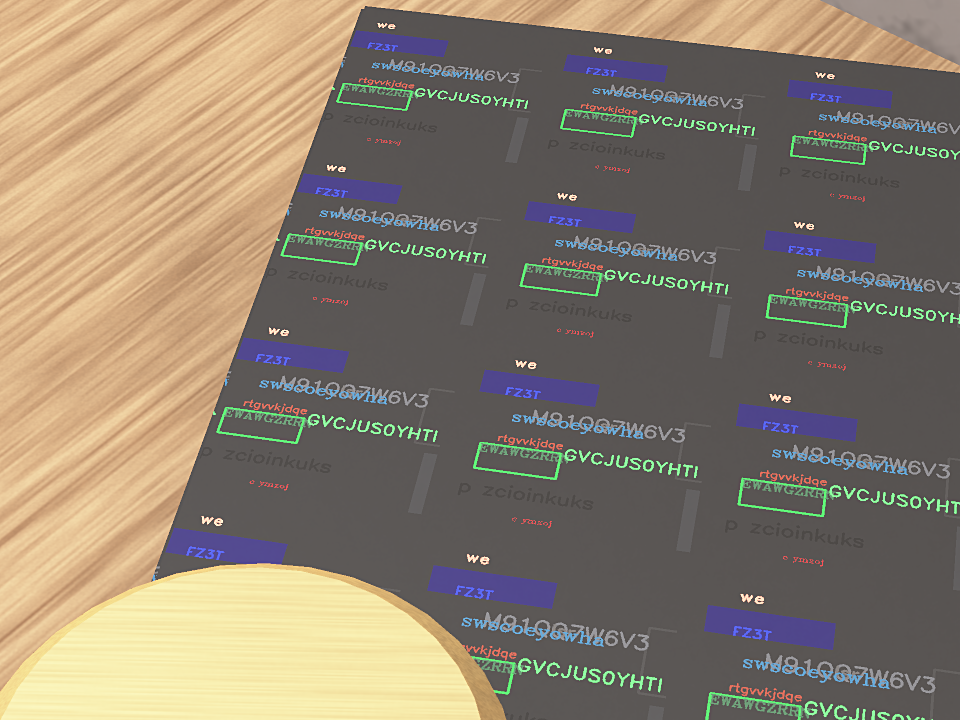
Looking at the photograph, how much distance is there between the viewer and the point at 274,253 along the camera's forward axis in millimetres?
521

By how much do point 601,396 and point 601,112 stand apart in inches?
3.62

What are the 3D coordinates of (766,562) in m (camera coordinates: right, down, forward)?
(0.056, 0.040, 0.458)

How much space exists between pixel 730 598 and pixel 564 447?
0.050 meters

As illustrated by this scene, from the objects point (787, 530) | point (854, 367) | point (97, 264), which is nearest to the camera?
point (787, 530)

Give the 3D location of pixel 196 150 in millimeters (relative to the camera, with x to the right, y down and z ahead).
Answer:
(-68, -50, 562)

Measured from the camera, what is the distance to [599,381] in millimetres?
492

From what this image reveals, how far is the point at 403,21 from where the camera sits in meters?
0.577

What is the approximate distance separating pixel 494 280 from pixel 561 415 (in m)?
0.043

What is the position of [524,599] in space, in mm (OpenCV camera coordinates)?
(9, 46, 452)

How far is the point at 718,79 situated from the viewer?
0.561 m

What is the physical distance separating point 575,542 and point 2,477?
0.123 meters

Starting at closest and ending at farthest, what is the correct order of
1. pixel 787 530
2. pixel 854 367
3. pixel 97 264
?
pixel 787 530 < pixel 854 367 < pixel 97 264

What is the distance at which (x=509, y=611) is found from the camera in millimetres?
450

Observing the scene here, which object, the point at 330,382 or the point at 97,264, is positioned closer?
the point at 330,382

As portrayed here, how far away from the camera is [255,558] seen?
0.459 metres

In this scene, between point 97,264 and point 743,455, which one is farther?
point 97,264

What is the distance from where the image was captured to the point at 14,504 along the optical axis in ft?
1.591

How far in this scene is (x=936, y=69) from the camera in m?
0.582

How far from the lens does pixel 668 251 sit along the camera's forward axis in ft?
1.704

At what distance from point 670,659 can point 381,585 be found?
58 mm

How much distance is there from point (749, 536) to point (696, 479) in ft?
0.058

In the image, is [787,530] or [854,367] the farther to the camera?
[854,367]
